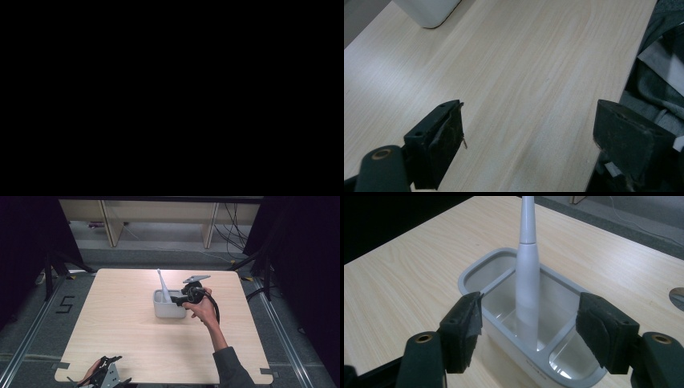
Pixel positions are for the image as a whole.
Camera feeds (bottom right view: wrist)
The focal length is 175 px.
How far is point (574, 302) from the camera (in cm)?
16.4
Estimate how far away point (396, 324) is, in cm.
27.9
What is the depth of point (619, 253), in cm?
33.0
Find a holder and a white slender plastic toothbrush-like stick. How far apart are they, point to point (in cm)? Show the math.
Holder: pixel (504, 276), depth: about 17.2 cm
White slender plastic toothbrush-like stick: pixel (527, 288), depth: about 16.5 cm
Gap across the image: about 2.5 cm
Depth gap = 17.2 - 16.5 = 0.7 cm
Straight-line distance = sqrt(gap across the image^2 + depth gap^2) = sqrt(2.5^2 + 0.7^2) = 2.6 cm
